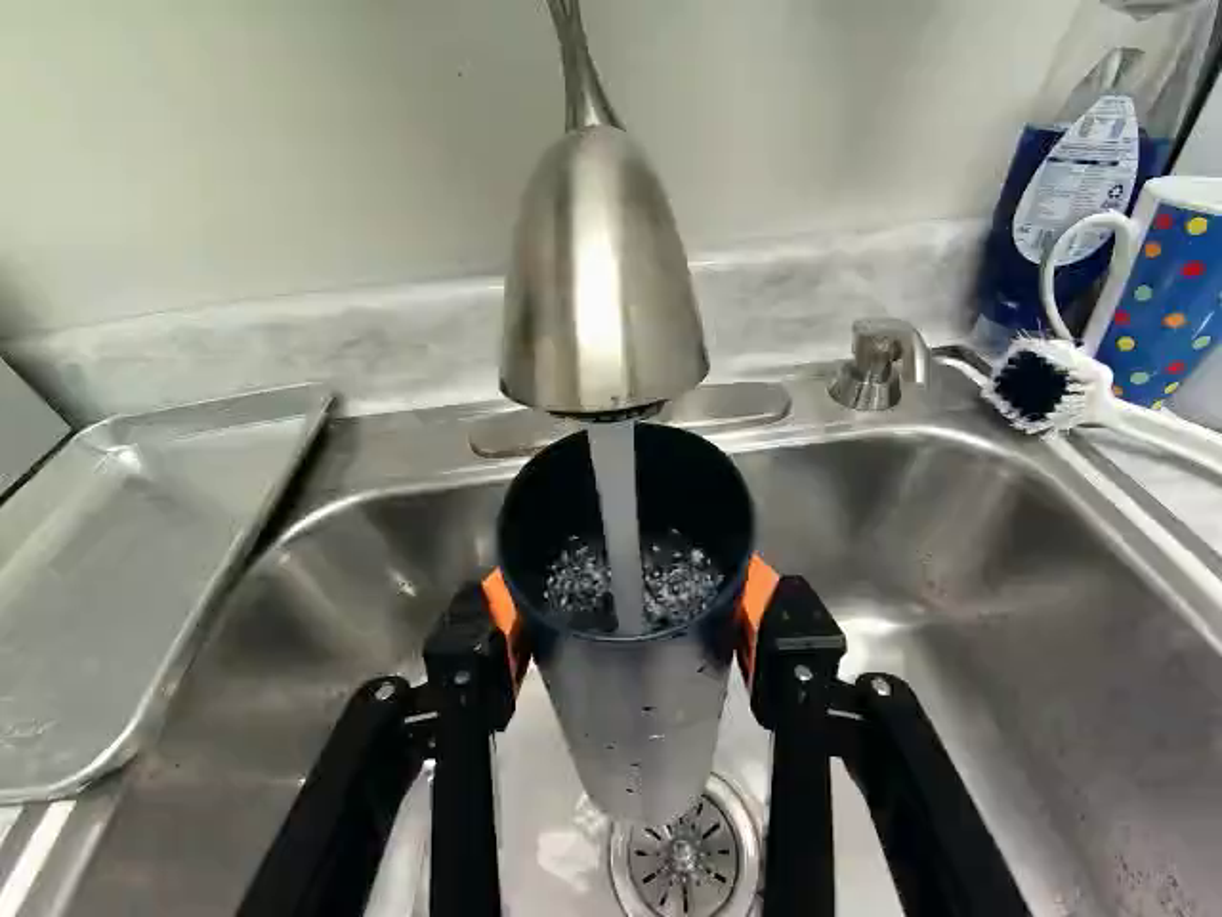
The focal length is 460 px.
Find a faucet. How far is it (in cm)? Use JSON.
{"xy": [884, 342], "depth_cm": 32.6}
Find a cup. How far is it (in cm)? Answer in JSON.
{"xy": [638, 755], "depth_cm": 13.6}
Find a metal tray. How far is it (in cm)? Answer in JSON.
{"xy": [125, 535], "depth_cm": 33.0}
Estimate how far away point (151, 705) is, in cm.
21.1
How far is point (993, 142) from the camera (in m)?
0.36
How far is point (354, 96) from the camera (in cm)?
30.7
